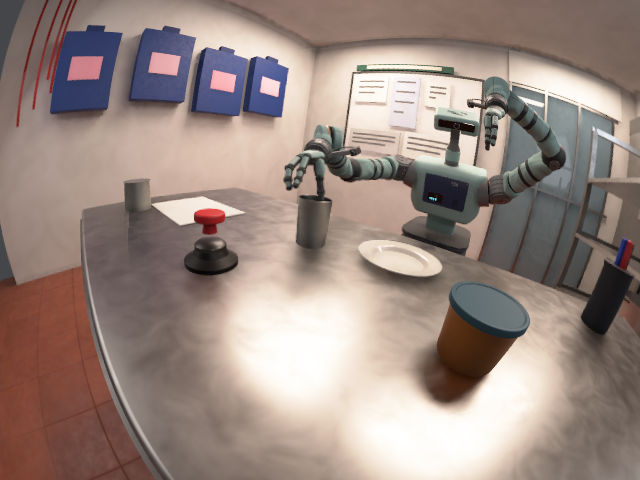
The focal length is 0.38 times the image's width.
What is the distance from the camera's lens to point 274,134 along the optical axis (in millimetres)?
3120

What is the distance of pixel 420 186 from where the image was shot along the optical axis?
0.964m

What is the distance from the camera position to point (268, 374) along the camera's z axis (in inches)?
7.84

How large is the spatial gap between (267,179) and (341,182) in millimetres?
1047

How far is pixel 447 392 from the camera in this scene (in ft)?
0.614

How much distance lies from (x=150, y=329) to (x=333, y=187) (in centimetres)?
340.7

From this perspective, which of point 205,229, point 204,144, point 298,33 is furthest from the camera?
point 298,33

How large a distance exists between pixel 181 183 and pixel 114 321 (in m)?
2.530

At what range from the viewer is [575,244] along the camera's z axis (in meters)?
1.043

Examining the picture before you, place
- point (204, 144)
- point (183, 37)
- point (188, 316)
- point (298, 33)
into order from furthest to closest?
point (298, 33), point (204, 144), point (183, 37), point (188, 316)

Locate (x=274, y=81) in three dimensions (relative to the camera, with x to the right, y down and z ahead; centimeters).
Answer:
(-57.4, -200.1, 259.6)

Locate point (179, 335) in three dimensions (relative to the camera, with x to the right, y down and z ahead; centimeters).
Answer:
(-15.2, 10.3, 22.0)

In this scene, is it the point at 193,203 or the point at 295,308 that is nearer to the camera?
the point at 295,308

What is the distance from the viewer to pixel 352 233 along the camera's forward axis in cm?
63.8

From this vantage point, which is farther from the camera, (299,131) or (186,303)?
(299,131)

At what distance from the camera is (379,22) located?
6.736 ft

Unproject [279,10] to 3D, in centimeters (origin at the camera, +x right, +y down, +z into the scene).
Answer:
(-48.7, -275.8, 198.1)

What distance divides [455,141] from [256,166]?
2.706 m

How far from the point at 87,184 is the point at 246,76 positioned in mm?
2145

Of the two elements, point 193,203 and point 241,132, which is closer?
point 193,203

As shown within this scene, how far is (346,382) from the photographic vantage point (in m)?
0.201

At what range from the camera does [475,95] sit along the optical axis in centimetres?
201.3

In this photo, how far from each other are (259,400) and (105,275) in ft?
1.050
